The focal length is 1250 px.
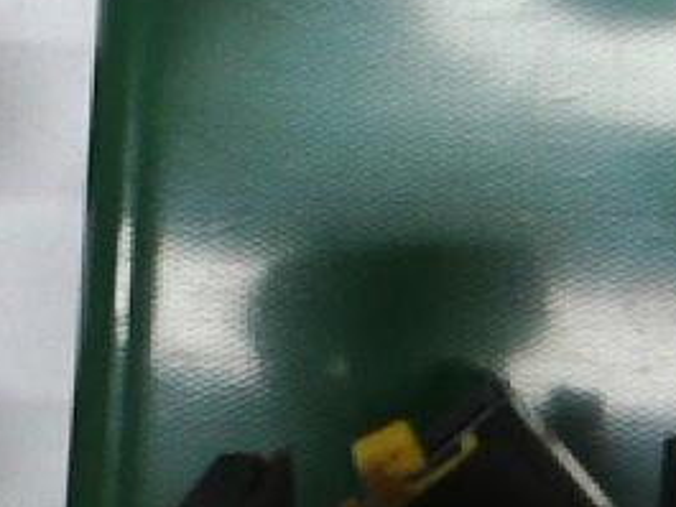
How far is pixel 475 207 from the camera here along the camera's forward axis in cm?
17.0

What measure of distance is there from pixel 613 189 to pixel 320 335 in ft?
0.147

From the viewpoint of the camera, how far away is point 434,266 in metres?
0.170

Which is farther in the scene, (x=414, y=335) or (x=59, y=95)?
(x=59, y=95)

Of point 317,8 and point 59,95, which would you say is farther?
point 59,95

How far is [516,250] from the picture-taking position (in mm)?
170

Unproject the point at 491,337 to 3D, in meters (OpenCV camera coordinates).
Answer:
(0.021, 0.011, 0.169)

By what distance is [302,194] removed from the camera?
0.172 metres

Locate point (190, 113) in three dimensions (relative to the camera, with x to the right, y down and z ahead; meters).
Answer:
(-0.020, -0.019, 0.174)

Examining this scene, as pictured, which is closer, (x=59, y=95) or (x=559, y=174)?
(x=559, y=174)

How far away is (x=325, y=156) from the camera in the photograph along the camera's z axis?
6.79 inches

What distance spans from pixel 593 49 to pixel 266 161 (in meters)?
0.048

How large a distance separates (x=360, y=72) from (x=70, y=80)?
0.093 m

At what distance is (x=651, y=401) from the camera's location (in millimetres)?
167

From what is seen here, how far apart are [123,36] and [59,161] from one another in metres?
0.076

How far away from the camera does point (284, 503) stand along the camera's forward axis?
12.6cm

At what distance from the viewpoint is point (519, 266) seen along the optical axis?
0.169 m

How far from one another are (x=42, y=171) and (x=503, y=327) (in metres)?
0.114

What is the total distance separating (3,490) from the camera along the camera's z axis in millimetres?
244

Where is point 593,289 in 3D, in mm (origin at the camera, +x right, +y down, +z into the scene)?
(35, 5, 169)

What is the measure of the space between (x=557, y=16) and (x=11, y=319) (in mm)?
127
